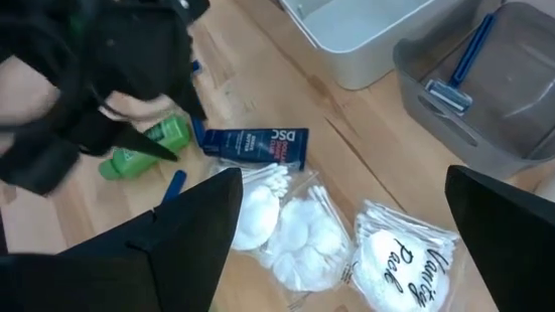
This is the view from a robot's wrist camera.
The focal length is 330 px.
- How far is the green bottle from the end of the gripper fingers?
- 0.315 metres.
